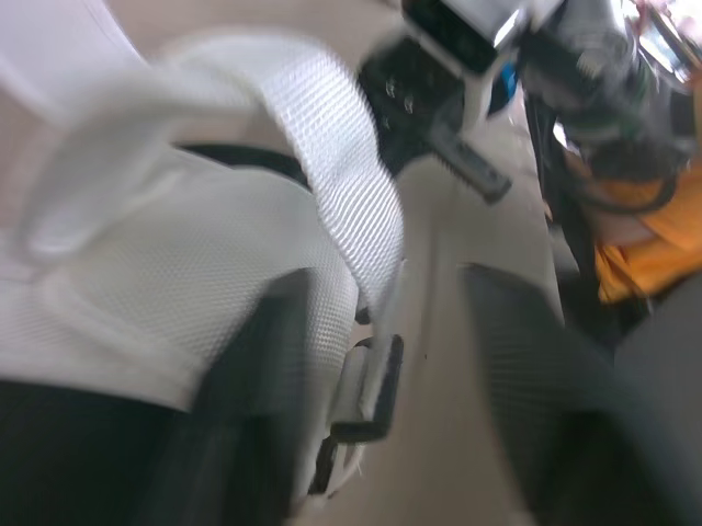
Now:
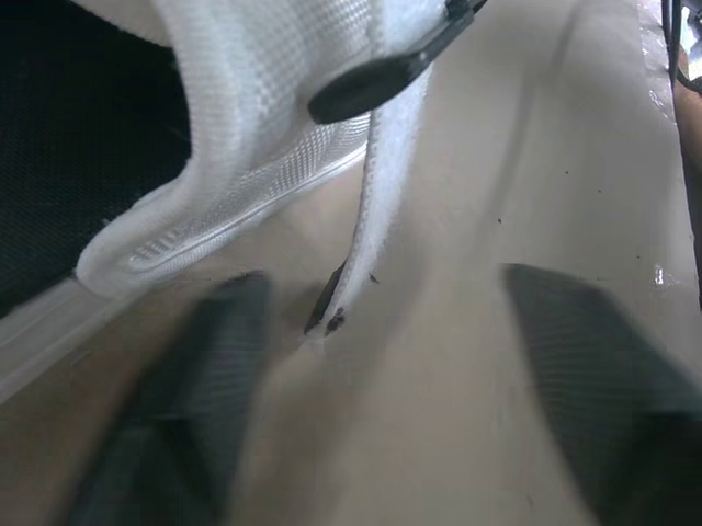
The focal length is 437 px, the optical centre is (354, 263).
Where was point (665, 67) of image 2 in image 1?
[534, 169]
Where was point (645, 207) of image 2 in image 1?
hidden
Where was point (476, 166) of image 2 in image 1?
[404, 309]
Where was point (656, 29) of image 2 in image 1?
[525, 137]
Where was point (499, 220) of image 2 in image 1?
[425, 352]
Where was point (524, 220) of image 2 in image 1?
[443, 347]
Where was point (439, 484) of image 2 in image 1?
out of view
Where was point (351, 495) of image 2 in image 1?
out of view
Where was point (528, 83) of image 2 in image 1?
[434, 222]
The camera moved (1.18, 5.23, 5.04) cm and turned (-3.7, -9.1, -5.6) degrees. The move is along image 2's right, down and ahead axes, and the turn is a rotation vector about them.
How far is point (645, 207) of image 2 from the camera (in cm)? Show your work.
Same point in image 1: hidden, so can't triangulate
Depth by eye ≈ 21.4 cm
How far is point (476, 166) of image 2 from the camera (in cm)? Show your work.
Same point in image 1: (404, 309)
Lens distortion: small
With the camera's turn undone = (404, 309) rotated by (3.7, 9.1, 5.6) degrees = (472, 290)
Parallax in y = 290 − 166 = 124 px
Pixels from centre = 290 − 263 = 27 px
Depth = (focal length × move down − pixels from centre × move ahead) / parallax = (437 × 5.23 − 27 × 5.04) / 124 = (2285.51 − 136.08) / 124 = 2149.43 / 124 = 17.3 cm
